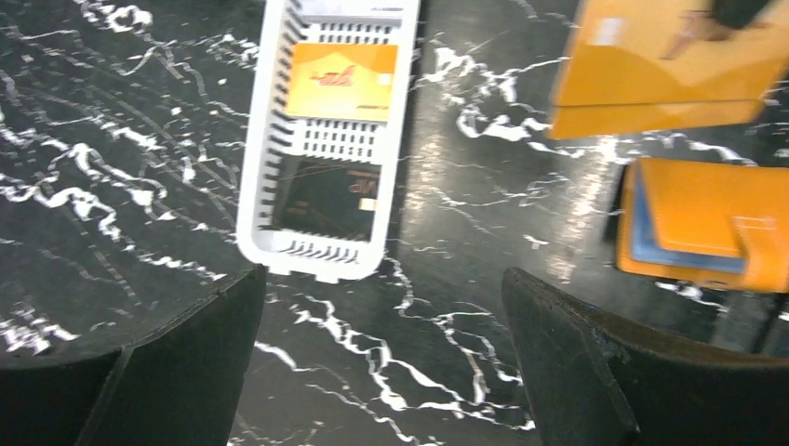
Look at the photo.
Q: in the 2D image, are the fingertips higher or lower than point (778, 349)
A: higher
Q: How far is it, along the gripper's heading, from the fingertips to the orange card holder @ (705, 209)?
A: 8.2 cm
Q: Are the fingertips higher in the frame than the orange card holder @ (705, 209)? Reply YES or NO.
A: NO
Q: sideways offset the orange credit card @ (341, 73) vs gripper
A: left by 3.2 cm
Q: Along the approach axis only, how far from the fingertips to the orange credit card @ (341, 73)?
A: 19.9 cm
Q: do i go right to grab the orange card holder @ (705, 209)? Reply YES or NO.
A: YES
